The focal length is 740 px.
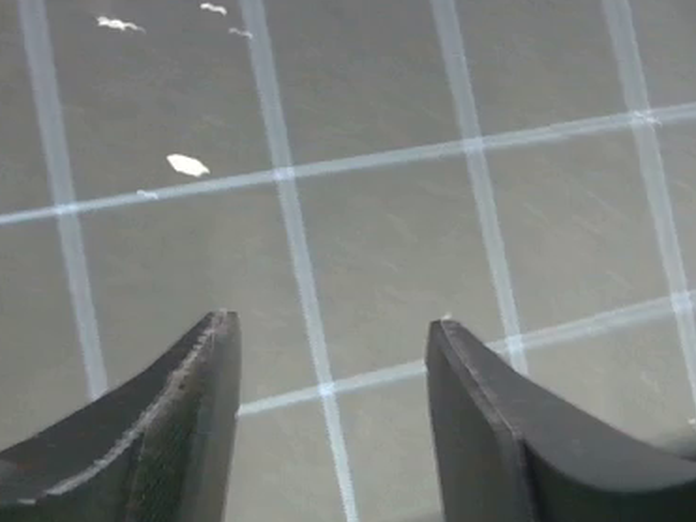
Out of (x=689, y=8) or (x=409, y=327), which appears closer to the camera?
(x=409, y=327)

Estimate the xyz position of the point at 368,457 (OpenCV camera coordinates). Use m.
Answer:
(0.010, 0.096, 0.364)

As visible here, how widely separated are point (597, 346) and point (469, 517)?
0.316 meters

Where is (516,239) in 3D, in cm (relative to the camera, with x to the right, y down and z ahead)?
(9.1, -1.2, 39.5)

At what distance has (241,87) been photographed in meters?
0.363

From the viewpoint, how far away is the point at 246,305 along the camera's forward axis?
355 millimetres

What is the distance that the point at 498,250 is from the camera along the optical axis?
39.1 cm

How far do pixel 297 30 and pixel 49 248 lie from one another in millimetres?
161

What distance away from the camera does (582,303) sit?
1.318 ft

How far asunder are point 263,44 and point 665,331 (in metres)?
0.270

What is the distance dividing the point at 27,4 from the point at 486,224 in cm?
25.0

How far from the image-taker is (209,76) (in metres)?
0.360

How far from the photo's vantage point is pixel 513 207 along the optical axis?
1.299 feet

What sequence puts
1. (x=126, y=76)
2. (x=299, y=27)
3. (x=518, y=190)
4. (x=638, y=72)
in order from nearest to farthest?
1. (x=126, y=76)
2. (x=299, y=27)
3. (x=518, y=190)
4. (x=638, y=72)

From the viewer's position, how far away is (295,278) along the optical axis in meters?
0.362

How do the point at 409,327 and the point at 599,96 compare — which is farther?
the point at 599,96

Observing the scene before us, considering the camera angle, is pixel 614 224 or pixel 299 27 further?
pixel 614 224

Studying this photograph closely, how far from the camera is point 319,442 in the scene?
1.176ft

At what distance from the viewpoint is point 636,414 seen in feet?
1.329

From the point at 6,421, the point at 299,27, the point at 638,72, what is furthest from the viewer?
the point at 638,72

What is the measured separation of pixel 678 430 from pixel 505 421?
14.45 inches

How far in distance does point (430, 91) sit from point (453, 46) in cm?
2.9

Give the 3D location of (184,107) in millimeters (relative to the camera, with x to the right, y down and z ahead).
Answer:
(-79, -74, 355)
